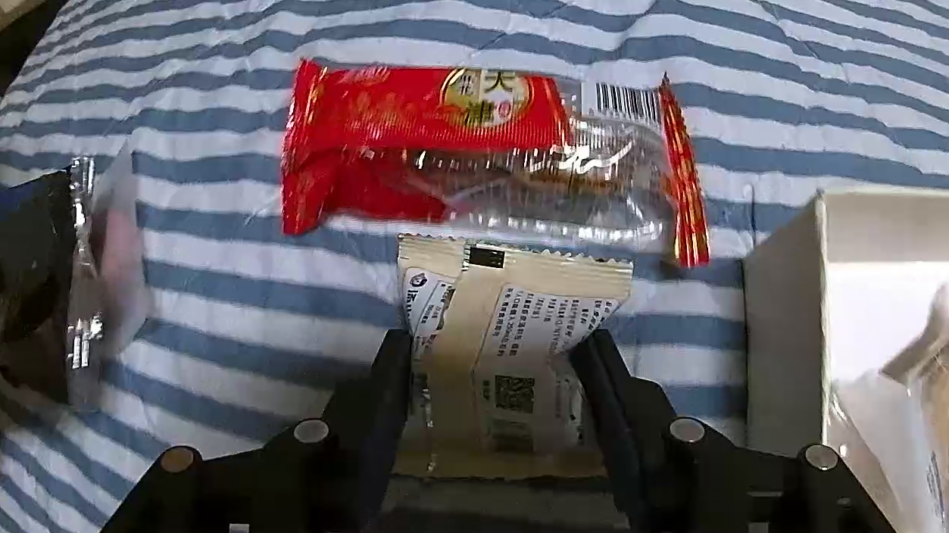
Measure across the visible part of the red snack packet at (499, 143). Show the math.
Real size ≈ 4.7 cm
Endpoints: (492, 232), (506, 70)
Size in pixels = √((506 − 492)² + (232 − 70)²) = 163 px
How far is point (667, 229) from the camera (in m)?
0.127
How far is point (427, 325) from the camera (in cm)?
10.8
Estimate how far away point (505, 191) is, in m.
0.125
